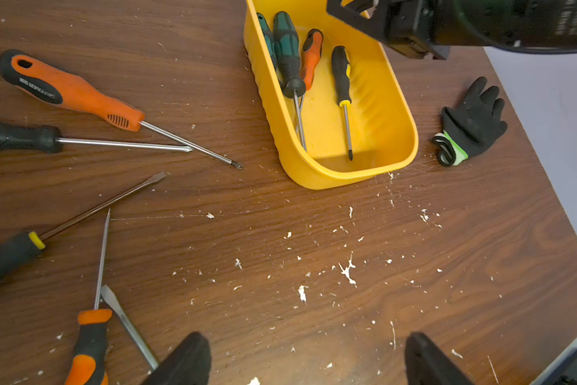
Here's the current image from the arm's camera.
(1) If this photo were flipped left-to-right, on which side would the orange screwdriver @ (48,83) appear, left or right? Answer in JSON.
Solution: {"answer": "right"}
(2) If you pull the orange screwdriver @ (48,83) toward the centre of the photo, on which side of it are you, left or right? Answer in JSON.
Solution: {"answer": "right"}
